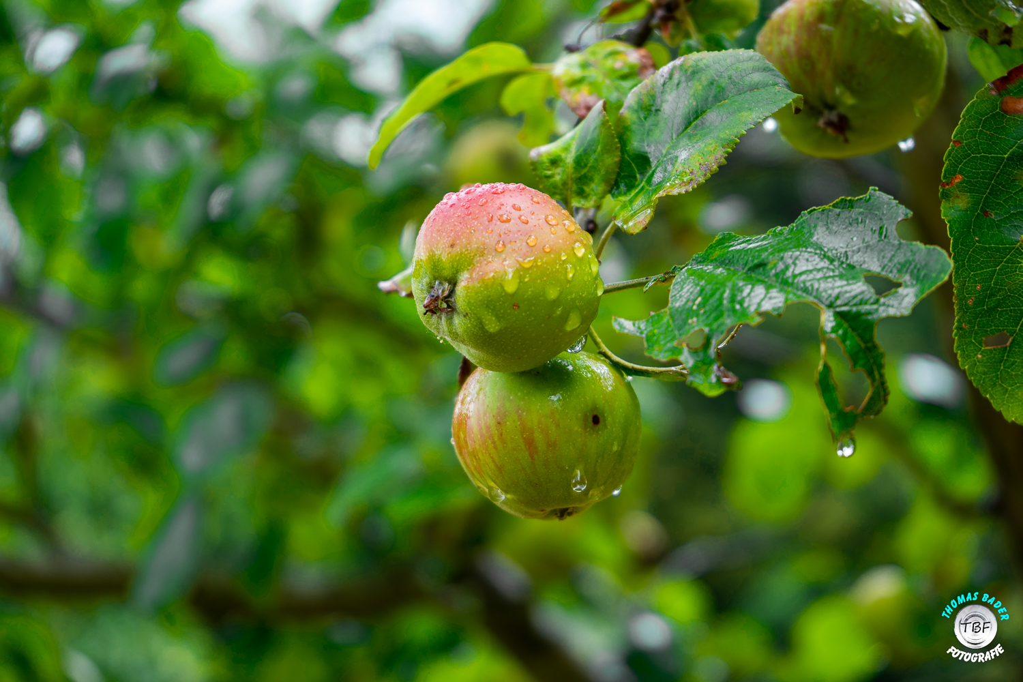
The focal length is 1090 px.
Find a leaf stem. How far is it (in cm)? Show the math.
Position in the image: (638, 368)
Edge pixels: (589, 339), (683, 380)
Span in the image = sqrt((683 - 589)**2 + (380 - 339)**2) = 103 px
Real span ~ 3.0 cm
Distance = focal length * real span / span in the image = 1090 * 3.0 / 103 = 31.7 cm
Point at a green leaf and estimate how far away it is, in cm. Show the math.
Position in the image: (799, 278)
Edge pixels: (621, 331), (946, 257)
Span in the image = sqrt((946 - 621)**2 + (331 - 257)**2) = 333 px
Real span ~ 8.6 cm
Distance = focal length * real span / span in the image = 1090 * 8.6 / 333 = 28.2 cm
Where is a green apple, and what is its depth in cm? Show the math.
Position in the image: (505, 275)
Edge pixels: (431, 212), (578, 339)
Span in the image = sqrt((578 - 431)**2 + (339 - 212)**2) = 194 px
Real span ~ 5.4 cm
Distance = focal length * real span / span in the image = 1090 * 5.4 / 194 = 30.3 cm
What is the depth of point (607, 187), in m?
0.325
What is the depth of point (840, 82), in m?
0.368
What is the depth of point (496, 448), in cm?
32.7
